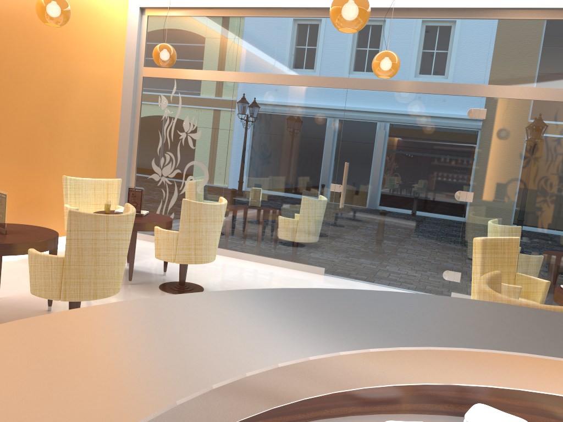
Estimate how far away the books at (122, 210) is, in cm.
573.5
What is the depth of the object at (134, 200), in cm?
550.6
